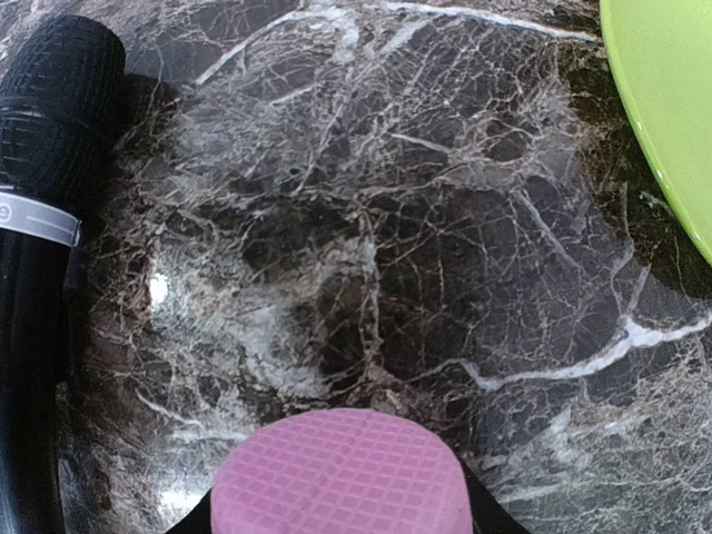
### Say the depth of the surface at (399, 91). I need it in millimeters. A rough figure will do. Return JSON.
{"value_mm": 107}

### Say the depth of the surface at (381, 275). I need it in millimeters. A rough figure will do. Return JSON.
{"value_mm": 105}

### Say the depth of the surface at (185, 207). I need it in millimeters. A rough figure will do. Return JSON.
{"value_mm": 110}

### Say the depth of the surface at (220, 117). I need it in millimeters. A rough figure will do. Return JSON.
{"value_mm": 110}

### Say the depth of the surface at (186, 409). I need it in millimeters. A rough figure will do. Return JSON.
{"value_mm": 108}

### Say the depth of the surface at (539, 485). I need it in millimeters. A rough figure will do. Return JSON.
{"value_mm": 99}

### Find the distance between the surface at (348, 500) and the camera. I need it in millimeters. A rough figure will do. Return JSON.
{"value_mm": 66}

